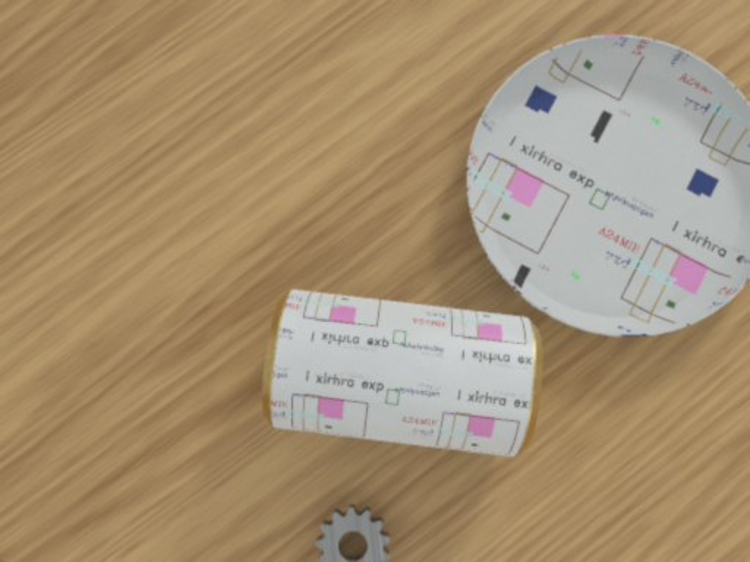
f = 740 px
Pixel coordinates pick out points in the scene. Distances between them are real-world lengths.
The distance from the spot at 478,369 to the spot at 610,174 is 15 centimetres.
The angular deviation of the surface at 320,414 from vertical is 43 deg.
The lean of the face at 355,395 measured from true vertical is 66 deg.
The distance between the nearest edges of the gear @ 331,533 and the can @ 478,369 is 4 centimetres.
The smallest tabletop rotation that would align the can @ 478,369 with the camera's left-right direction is 7 deg.
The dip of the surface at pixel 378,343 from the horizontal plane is 19 deg.
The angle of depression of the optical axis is 82 deg.
